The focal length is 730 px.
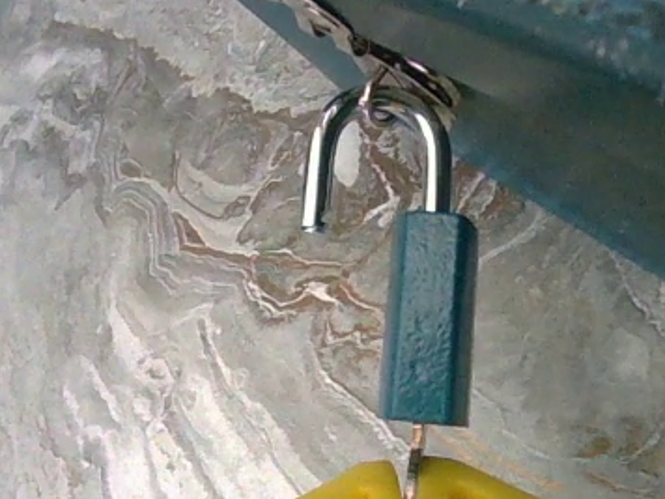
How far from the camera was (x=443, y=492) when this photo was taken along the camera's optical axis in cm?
8.3

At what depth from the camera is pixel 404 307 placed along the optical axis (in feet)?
0.28

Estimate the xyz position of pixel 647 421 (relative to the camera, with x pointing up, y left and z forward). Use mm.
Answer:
(-26, -47, 105)

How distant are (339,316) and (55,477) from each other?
97 mm

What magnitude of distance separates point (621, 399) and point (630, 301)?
0.052ft

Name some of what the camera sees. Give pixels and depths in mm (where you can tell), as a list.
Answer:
- padlock [430, 316]: 85 mm
- thin metal key [411, 455]

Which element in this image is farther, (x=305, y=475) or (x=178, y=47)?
(x=178, y=47)

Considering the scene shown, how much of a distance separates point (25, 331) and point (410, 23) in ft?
0.68

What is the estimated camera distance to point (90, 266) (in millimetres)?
235

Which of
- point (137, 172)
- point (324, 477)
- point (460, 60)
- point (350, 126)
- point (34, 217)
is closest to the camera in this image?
point (460, 60)

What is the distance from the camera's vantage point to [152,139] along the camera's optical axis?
246mm

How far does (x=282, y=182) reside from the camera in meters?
0.19

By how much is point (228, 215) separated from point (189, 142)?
0.04m

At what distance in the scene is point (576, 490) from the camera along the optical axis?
108 millimetres

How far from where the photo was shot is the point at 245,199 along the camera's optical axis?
0.20 m

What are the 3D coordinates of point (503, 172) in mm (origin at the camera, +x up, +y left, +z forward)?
(14, -31, 130)

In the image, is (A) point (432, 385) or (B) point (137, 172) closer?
(A) point (432, 385)

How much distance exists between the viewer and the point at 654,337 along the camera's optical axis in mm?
109
